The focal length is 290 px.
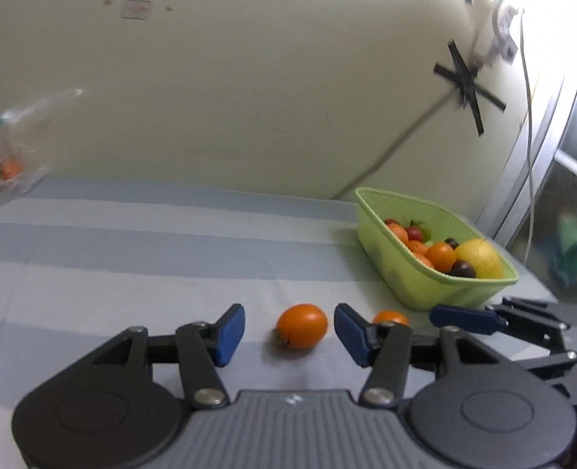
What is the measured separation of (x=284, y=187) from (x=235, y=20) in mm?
243

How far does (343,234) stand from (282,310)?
0.161m

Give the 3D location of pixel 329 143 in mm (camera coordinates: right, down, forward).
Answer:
(58, -130, 395)

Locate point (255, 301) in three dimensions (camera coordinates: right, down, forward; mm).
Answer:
(-25, 50, 213)

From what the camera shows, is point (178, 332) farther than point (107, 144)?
No

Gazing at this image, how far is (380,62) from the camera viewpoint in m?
0.337

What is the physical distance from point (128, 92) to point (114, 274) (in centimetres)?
21.9

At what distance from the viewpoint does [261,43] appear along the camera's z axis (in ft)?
0.944

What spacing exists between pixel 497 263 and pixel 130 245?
14.37 inches

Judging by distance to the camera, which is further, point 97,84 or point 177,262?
point 97,84

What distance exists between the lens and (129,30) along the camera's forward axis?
22.7cm

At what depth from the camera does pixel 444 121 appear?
1.387 feet

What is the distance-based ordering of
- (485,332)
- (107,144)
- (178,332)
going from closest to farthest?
(178,332)
(485,332)
(107,144)

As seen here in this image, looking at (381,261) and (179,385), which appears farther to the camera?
(381,261)

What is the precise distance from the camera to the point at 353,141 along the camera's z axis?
403mm

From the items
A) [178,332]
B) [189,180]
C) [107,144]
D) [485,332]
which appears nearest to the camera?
[178,332]

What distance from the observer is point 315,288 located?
0.798ft

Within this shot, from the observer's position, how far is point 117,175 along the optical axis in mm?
324

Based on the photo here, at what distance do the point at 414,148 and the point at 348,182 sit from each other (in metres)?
0.134

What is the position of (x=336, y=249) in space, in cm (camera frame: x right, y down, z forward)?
(5.2, 1.6, 30.8)

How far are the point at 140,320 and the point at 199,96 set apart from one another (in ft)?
0.856

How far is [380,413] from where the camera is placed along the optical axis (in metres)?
0.050

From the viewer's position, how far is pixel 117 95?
26.7cm
